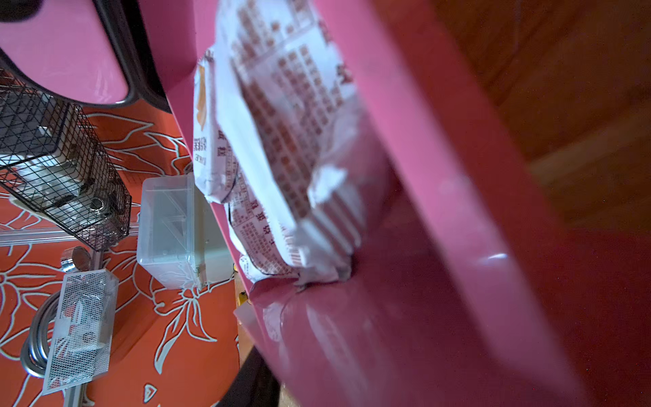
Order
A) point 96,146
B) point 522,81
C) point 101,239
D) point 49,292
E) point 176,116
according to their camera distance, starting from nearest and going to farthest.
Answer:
point 522,81 → point 176,116 → point 96,146 → point 101,239 → point 49,292

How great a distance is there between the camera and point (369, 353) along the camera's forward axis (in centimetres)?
7.2

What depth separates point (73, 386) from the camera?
56.0cm

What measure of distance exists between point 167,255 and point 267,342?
0.510 metres

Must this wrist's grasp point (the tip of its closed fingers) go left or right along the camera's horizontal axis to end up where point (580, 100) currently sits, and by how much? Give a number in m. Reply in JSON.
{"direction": "right", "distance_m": 0.059}

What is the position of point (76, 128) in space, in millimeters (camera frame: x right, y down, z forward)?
(-382, -103, 359)

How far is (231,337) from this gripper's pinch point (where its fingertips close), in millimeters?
863

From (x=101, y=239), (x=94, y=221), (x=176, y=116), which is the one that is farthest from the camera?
(x=101, y=239)

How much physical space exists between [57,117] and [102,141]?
20.1 cm

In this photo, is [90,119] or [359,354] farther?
[90,119]

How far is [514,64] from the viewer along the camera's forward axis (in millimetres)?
62

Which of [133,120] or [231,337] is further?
[231,337]

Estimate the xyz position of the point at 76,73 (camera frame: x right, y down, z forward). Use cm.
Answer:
(-15.0, -7.2, 14.1)

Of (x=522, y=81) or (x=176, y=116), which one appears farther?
(x=176, y=116)

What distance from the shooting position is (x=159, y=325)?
0.743 meters

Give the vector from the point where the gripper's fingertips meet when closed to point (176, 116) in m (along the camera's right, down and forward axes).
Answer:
(-0.113, -0.111, 0.085)

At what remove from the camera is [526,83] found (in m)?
0.060

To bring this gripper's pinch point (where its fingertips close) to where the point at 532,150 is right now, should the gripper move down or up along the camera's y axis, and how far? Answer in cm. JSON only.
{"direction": "up", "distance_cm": 6.2}

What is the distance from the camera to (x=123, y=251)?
788mm

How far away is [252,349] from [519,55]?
0.113 metres

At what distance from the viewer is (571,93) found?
0.053 m

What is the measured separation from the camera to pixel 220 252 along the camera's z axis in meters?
0.528

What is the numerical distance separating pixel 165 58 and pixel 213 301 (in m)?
0.834

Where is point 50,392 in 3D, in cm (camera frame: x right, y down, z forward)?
(-62.8, 42.3, 53.4)

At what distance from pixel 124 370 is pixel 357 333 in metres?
0.938

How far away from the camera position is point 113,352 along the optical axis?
0.678m

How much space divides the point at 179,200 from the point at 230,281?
1.458 feet
